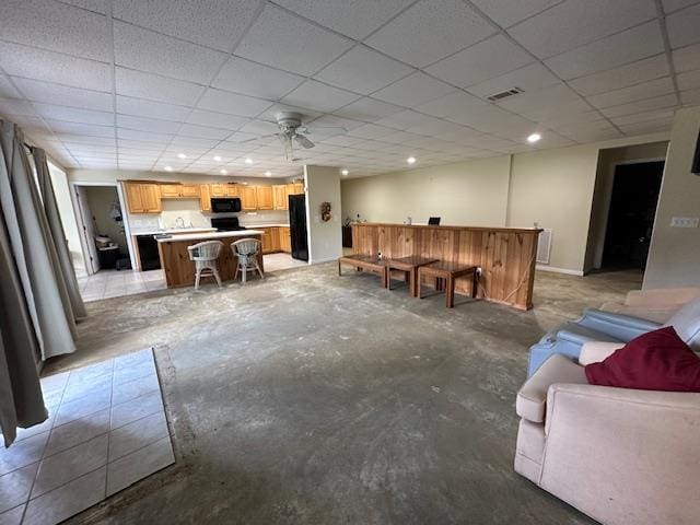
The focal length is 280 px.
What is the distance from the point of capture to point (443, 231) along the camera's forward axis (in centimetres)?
453

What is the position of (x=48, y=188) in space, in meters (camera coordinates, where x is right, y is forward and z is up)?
(-3.57, 3.27, 0.88)

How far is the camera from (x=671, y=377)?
3.38 feet

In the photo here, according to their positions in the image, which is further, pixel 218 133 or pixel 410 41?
pixel 218 133

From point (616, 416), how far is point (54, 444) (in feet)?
9.86

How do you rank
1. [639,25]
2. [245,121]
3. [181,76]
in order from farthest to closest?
[245,121] → [181,76] → [639,25]

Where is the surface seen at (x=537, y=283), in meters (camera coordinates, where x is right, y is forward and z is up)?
(3.33, 4.89, -0.38)

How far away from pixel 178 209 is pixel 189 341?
582cm

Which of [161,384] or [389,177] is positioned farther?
[389,177]

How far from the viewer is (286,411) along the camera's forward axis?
1.94 metres

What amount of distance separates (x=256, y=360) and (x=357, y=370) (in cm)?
97

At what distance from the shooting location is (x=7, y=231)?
7.58 ft

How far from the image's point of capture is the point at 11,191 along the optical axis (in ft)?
7.68

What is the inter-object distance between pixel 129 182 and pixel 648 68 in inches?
352

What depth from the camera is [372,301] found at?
409cm

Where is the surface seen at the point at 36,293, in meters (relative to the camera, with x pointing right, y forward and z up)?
(-2.93, 2.58, -0.29)

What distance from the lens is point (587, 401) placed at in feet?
3.72

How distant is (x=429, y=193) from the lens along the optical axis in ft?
25.4

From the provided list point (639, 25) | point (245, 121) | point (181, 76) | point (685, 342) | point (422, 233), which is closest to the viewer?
point (685, 342)

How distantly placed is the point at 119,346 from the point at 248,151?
348 cm

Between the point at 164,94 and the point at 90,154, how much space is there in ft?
12.3

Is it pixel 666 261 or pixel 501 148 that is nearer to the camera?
pixel 666 261

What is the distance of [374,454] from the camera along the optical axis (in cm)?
158
